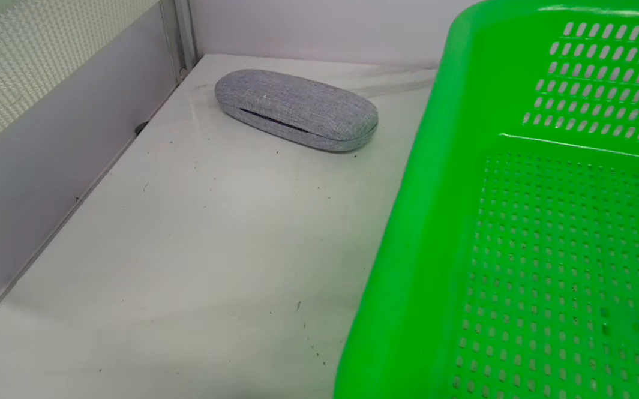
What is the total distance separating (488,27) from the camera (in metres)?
0.32

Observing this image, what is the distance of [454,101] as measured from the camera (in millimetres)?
235

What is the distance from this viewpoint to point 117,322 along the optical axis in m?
0.24

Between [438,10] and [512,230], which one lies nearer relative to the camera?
[512,230]

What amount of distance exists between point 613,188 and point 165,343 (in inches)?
12.82

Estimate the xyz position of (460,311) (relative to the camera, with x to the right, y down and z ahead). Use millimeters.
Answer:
(79, 63, 256)

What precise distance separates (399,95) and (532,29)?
0.13 metres

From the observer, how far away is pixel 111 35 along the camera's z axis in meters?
0.22

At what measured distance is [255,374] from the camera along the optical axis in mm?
223

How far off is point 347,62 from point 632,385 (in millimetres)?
400

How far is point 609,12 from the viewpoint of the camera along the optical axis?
0.32 meters

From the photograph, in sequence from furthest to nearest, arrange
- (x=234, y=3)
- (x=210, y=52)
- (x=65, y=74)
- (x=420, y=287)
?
(x=210, y=52) → (x=234, y=3) → (x=65, y=74) → (x=420, y=287)

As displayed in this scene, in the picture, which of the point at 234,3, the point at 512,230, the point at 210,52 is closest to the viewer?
the point at 512,230

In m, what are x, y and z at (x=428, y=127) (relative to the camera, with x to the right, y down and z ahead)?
(0.049, -0.031, 0.215)

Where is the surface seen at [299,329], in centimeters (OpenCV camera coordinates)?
(-1.4, 7.5, 24.7)

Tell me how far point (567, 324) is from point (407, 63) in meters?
0.33

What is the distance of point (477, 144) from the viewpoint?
1.171ft

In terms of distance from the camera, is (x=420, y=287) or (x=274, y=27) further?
(x=274, y=27)

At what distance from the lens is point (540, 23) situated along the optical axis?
0.33m

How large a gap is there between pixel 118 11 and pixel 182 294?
164 mm

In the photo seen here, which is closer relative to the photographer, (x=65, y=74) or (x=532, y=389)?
(x=65, y=74)

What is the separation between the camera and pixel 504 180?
340 millimetres

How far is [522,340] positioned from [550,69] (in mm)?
197
